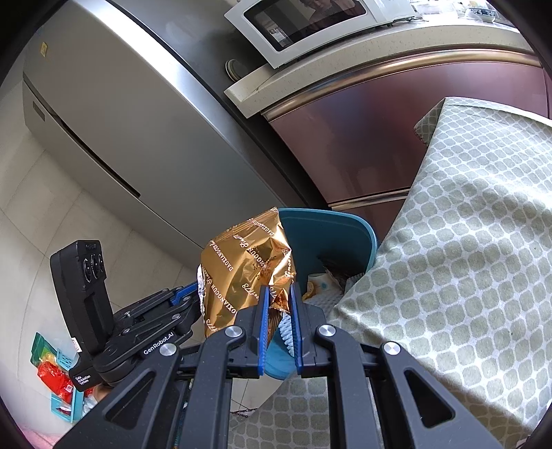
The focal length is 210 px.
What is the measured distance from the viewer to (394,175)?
0.44m

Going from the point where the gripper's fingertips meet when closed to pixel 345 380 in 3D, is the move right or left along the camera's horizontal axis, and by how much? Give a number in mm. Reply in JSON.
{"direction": "right", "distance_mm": 19}

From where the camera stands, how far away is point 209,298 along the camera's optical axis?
14.0cm

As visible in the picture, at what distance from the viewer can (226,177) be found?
1.568ft

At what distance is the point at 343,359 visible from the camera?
0.06 m

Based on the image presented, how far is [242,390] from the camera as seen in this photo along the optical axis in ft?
3.14

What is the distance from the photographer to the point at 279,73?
409 mm

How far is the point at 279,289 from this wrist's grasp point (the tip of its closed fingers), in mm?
5

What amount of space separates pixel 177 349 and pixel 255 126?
498 millimetres

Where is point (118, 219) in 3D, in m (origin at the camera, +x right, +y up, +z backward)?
(-0.915, 0.113, -0.968)

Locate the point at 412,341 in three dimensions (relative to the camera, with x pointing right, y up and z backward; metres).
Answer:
(0.067, -0.051, -0.081)

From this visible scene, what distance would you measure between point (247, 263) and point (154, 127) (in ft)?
1.46

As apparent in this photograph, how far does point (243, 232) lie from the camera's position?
0.16m

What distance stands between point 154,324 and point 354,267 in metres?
0.26

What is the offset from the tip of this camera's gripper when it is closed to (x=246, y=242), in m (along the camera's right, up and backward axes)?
(-0.023, 0.034, -0.021)

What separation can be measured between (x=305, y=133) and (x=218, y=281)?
401mm

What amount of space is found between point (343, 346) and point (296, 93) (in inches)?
17.20

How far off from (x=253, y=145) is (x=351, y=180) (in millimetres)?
260

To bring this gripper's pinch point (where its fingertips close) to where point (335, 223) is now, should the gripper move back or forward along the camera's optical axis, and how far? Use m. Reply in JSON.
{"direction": "forward", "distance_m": 0.116}

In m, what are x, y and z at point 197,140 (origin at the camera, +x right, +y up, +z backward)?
(-0.172, 0.212, -0.395)

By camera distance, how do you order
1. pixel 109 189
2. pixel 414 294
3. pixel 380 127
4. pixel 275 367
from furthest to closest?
pixel 109 189, pixel 380 127, pixel 275 367, pixel 414 294

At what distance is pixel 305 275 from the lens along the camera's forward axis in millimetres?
392

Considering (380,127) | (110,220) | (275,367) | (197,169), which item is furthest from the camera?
(110,220)

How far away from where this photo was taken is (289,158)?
0.54 meters

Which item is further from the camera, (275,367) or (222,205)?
(222,205)

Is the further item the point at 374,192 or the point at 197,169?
the point at 374,192
